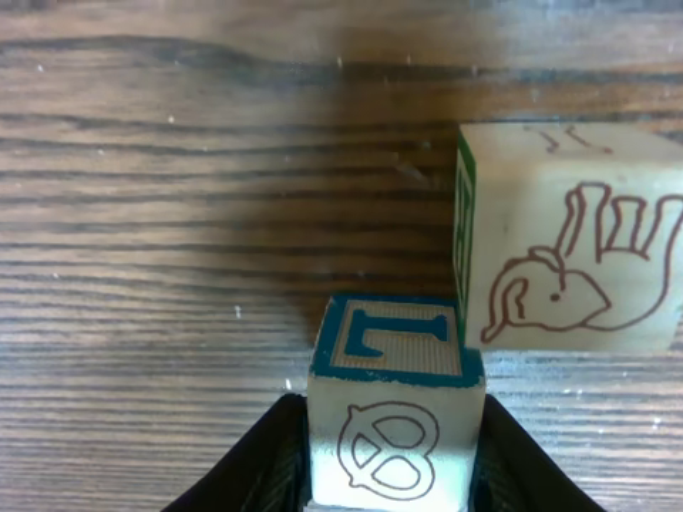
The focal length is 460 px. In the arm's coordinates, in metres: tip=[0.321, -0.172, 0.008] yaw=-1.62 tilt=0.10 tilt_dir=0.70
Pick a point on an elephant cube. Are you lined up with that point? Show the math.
Elephant cube: at (582, 233)
Going straight down, the gripper lands at: (372, 420)
Offset right in the image ≈ 0.029 m
Offset up in the image ≈ 0.046 m
Image right, in the arm's axes = (cos(yaw), sin(yaw)) = (cos(-1.62), sin(-1.62)) = (-0.049, -0.999)
Image up, in the arm's axes = (-sin(yaw), cos(yaw)) = (0.999, -0.049)
Move = offset right * image right + offset up * image up = 0.029 * (-0.049, -0.999) + 0.046 * (0.999, -0.049) = (0.045, -0.031) m
Goal = tip + move = (0.321, -0.172) + (0.045, -0.031) = (0.366, -0.203) m
Length of the move = sqrt(0.045^2 + (-0.031)^2) = 0.055 m
Lined up (within 0.02 m)? 0.055 >= 0.02, so no
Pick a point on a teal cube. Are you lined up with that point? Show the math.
Teal cube: at (397, 342)
Going straight down, the gripper lands at: (372, 420)
Offset right in the image ≈ 0.005 m
Offset up in the image ≈ 0.020 m
Image right, in the arm's axes = (cos(yaw), sin(yaw)) = (cos(-1.62), sin(-1.62)) = (-0.049, -0.999)
Image up, in the arm's axes = (-sin(yaw), cos(yaw)) = (0.999, -0.049)
Move = offset right * image right + offset up * image up = 0.005 * (-0.049, -0.999) + 0.020 * (0.999, -0.049) = (0.020, -0.006) m
Goal = tip + move = (0.321, -0.172) + (0.020, -0.006) = (0.341, -0.178) m
Length of the move = sqrt(0.020^2 + (-0.006)^2) = 0.021 m
Lined up (within 0.02 m)? 0.021 >= 0.02, so no
